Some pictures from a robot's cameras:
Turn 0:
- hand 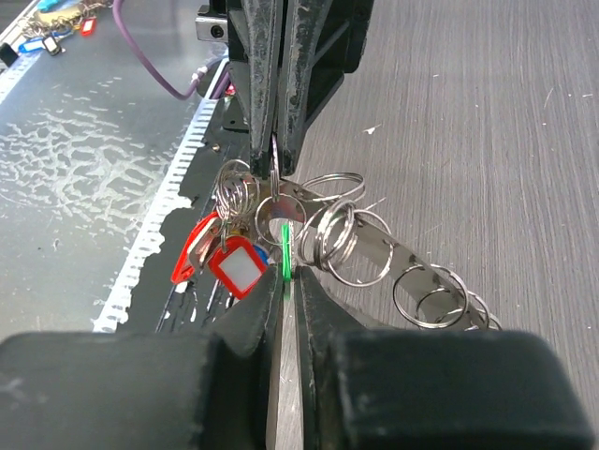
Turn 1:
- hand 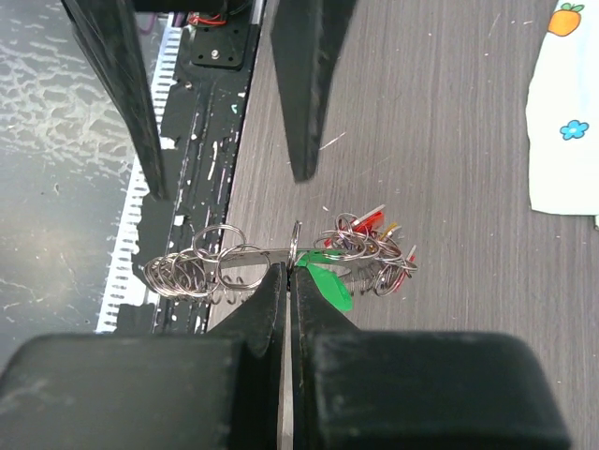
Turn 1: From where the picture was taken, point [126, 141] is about 46.6 centimetres away.
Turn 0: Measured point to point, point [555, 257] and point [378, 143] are 20.8 centimetres apart.
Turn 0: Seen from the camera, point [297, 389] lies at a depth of 30.7 centimetres.
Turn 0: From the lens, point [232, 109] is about 47.3 centimetres away.
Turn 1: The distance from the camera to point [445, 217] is 41.7 centimetres.
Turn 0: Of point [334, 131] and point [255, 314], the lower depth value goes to point [255, 314].
